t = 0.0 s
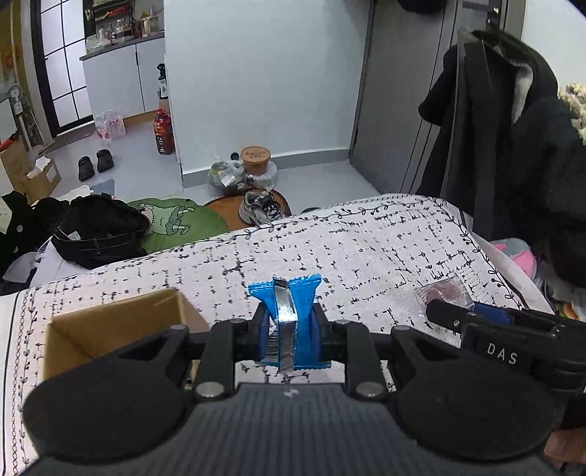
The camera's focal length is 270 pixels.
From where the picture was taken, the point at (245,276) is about 13.3 inches away.
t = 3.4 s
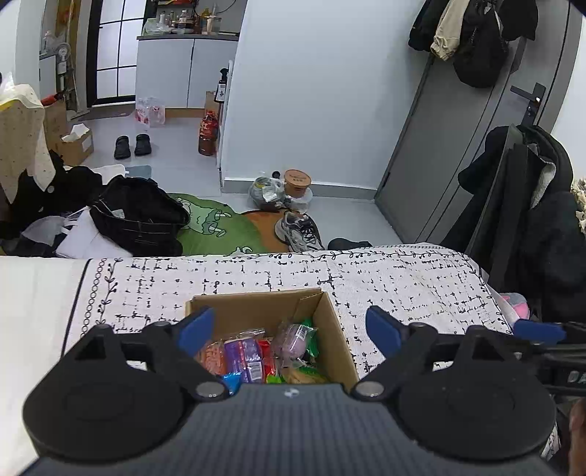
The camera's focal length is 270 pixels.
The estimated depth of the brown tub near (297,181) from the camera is 50.7 inches.
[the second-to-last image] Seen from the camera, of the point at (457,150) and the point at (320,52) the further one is the point at (320,52).
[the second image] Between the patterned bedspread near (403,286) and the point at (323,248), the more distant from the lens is the point at (323,248).
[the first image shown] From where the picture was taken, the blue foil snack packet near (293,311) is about 5.2 inches away.
